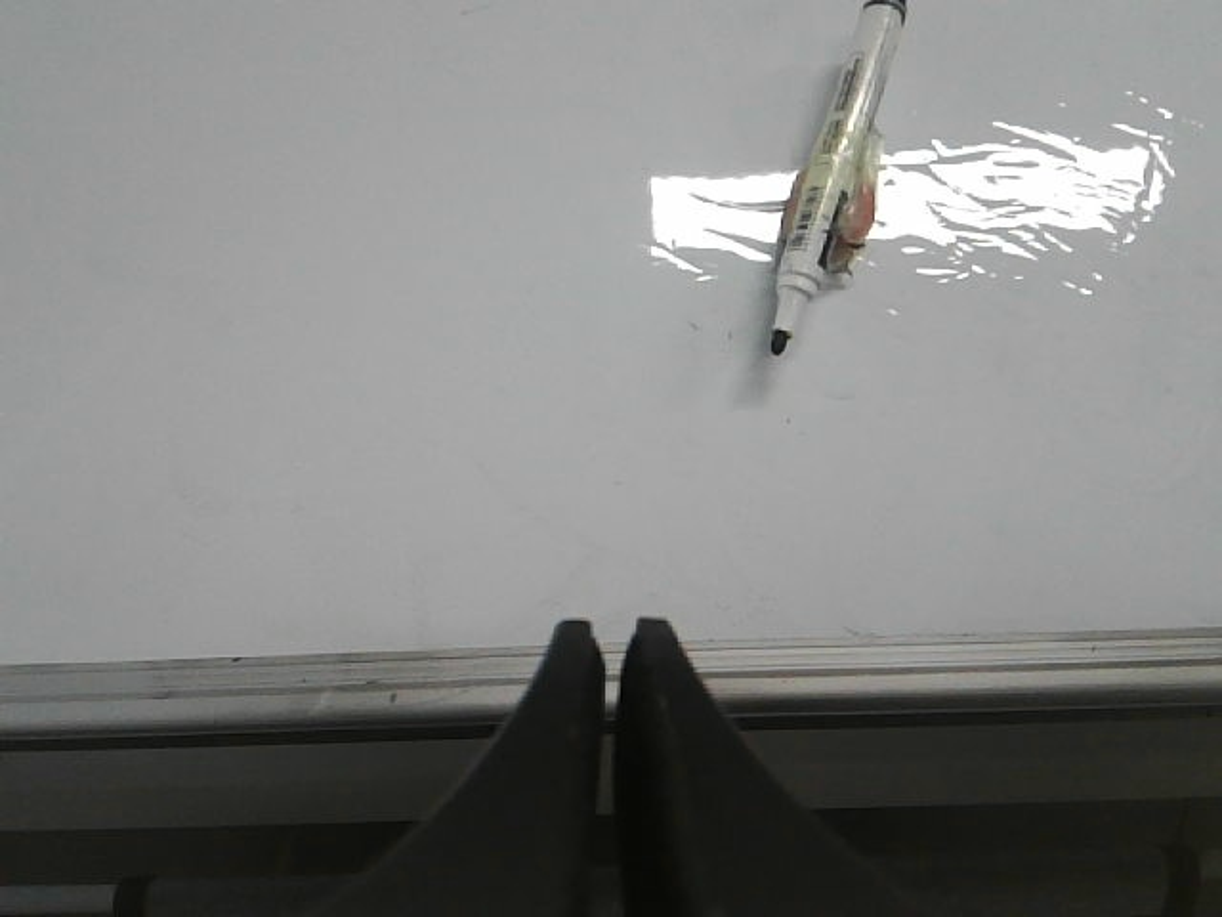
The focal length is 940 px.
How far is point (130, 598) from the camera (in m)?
0.290
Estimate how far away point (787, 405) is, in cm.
30.7
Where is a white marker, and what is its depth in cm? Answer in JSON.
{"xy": [829, 214], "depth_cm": 30.1}
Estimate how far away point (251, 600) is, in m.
0.290
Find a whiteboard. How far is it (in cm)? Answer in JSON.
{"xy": [388, 295], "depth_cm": 31.9}
